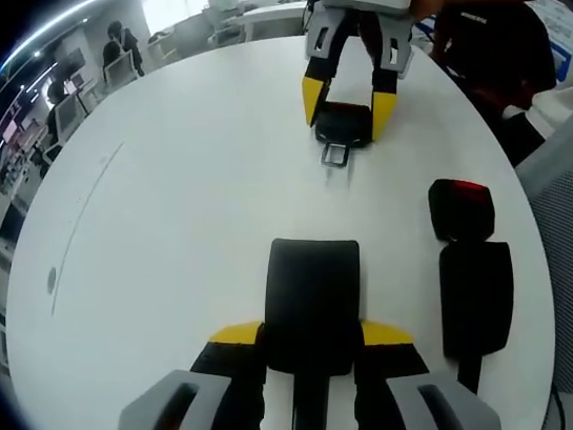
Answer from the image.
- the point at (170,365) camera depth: 11.5 cm
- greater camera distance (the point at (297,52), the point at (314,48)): The point at (297,52)
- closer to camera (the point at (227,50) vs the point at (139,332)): The point at (139,332)
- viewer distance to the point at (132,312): 13.8 cm
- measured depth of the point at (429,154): 17.8 cm
